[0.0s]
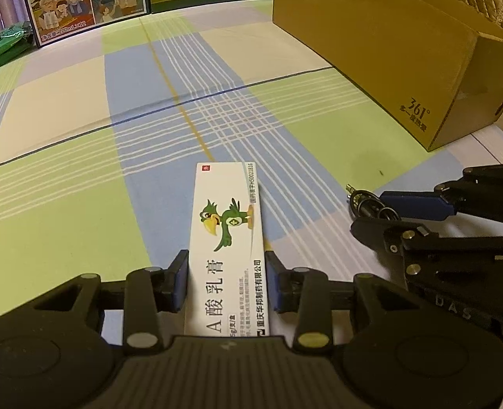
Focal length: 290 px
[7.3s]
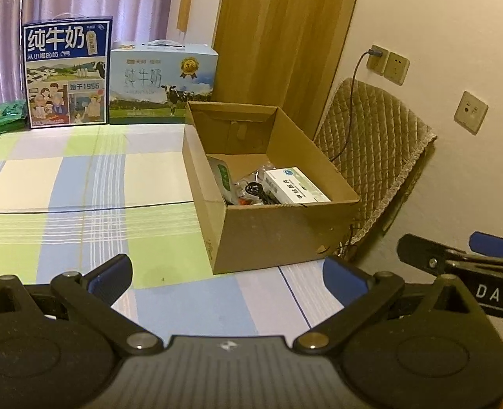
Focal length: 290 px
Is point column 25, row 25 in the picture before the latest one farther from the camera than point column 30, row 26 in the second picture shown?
no
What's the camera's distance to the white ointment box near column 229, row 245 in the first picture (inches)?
around 5.7 inches
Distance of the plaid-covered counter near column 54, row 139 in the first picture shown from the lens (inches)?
around 9.1 inches
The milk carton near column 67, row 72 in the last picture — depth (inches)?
around 21.1 inches
